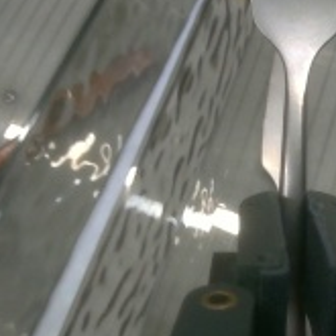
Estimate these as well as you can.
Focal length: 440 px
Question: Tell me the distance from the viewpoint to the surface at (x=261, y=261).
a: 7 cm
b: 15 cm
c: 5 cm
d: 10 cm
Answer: a: 7 cm

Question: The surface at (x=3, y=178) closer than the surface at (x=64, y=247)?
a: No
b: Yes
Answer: b: Yes

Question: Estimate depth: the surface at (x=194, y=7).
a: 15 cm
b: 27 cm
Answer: b: 27 cm

